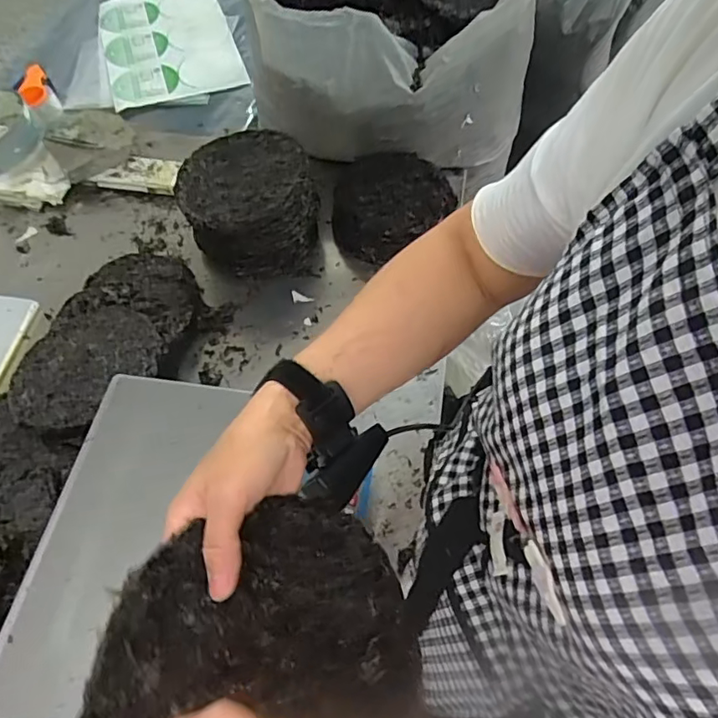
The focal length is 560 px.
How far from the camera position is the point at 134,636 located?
294mm

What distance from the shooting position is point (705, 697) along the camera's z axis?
20.3 cm

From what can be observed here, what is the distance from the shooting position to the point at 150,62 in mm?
1572

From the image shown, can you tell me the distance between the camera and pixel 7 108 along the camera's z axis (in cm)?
120.0

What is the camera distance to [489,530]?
1.217 ft

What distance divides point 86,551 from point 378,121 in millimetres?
803

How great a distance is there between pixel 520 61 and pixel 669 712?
1.065 metres

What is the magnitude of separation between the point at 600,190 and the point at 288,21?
30.65 inches

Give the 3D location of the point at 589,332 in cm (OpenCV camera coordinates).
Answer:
(10.6, -1.2, 25.9)

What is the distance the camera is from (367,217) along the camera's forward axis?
0.956 m

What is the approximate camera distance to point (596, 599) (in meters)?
0.235

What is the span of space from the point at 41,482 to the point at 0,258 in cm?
55.0

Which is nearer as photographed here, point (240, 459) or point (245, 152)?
point (240, 459)

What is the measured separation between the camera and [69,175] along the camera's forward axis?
1.113 meters

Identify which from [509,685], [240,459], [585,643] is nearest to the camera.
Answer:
[585,643]

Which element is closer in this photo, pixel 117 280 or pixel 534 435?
pixel 534 435

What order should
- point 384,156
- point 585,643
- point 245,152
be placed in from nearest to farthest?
1. point 585,643
2. point 245,152
3. point 384,156

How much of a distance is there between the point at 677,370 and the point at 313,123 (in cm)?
99.3

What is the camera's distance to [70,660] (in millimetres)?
504

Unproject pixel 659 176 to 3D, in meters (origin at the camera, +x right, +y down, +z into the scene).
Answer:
(0.131, -0.079, 0.244)

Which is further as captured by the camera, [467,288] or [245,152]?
[245,152]

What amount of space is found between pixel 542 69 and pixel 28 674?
55.39 inches

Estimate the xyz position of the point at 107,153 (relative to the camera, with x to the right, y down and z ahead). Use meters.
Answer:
(-0.498, -0.407, 1.114)
